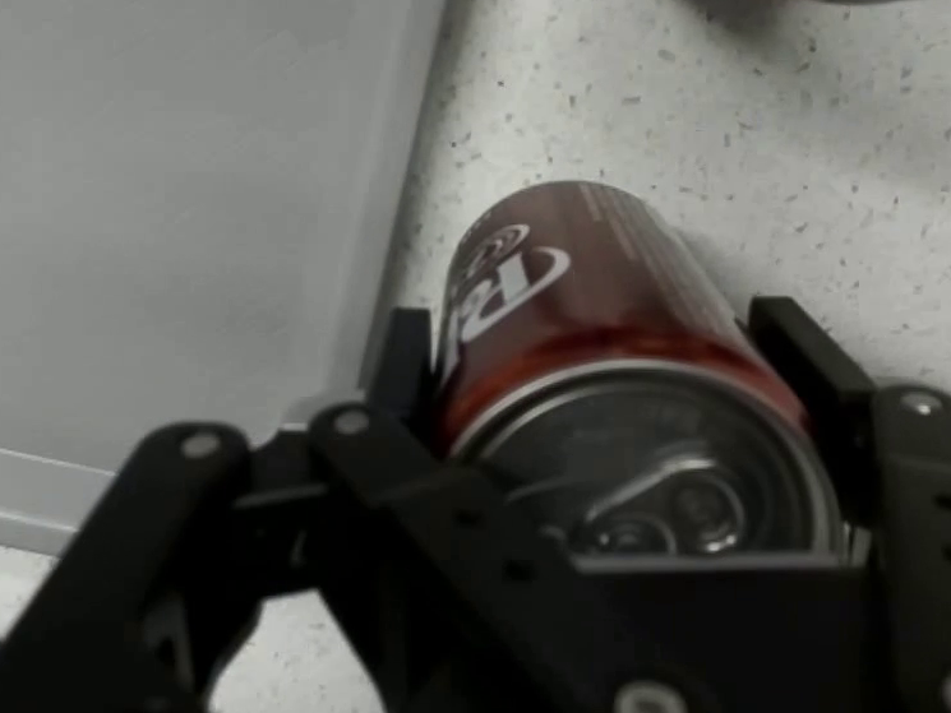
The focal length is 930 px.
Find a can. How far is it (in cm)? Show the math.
Position in the image: (617, 406)
Endpoints: (438, 364), (775, 373)
Size in pixels = √((775 − 438)² + (373 − 364)²) = 337 px
Physical size ≈ 5.0 cm
Depth = focal length × physical size / size in pixels = 930 × 5.0 / 337 = 13.8 cm
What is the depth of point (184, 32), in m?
0.232
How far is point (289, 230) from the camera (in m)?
0.248
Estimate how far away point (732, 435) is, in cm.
12.8
